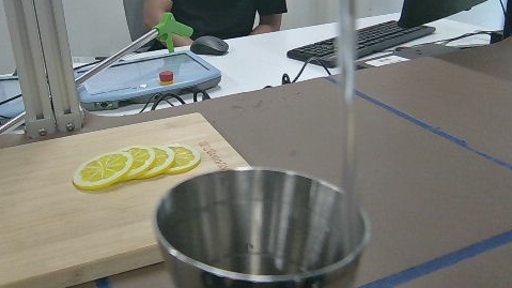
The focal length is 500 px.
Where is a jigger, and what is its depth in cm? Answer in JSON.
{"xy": [261, 245], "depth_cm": 14.1}
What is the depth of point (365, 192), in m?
0.457
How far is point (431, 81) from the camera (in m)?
0.720
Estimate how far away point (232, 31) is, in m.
1.776
